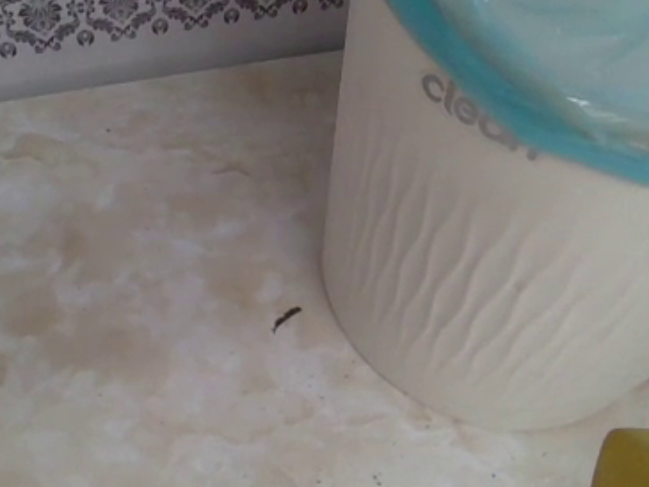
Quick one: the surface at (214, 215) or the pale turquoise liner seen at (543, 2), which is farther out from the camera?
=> the surface at (214, 215)
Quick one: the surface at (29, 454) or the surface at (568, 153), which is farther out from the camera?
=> the surface at (29, 454)
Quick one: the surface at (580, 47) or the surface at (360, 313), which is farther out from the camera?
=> the surface at (360, 313)
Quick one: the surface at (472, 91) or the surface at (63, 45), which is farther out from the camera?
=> the surface at (63, 45)
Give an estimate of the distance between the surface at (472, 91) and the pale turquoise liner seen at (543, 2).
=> approx. 1.5 inches
